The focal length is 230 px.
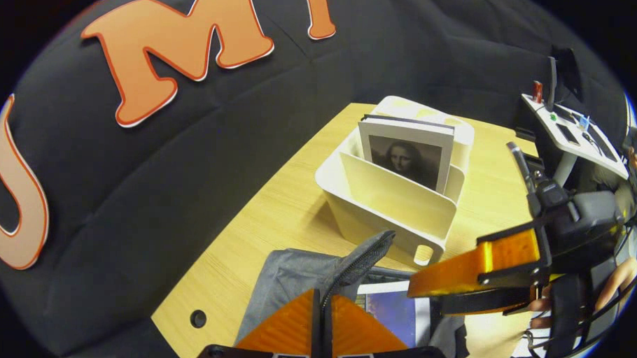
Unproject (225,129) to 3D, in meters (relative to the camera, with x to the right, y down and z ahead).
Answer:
(-0.212, -0.134, 0.473)

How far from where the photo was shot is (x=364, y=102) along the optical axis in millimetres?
1053

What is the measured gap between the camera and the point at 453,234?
41.4 centimetres

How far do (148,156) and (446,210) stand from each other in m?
0.56

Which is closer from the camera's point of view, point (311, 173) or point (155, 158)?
point (155, 158)

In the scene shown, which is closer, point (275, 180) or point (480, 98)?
point (275, 180)

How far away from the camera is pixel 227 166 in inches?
20.60

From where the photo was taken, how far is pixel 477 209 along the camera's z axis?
440mm

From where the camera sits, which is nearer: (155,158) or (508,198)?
(155,158)

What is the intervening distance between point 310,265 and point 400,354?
393mm

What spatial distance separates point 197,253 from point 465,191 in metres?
0.74

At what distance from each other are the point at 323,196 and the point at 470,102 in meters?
1.08

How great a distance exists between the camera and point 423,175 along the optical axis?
381 mm

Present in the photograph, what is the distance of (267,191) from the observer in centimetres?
66.1

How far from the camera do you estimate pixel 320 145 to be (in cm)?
77.1

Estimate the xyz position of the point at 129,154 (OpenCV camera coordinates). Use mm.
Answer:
(-335, -65, 294)

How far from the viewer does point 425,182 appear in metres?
0.39
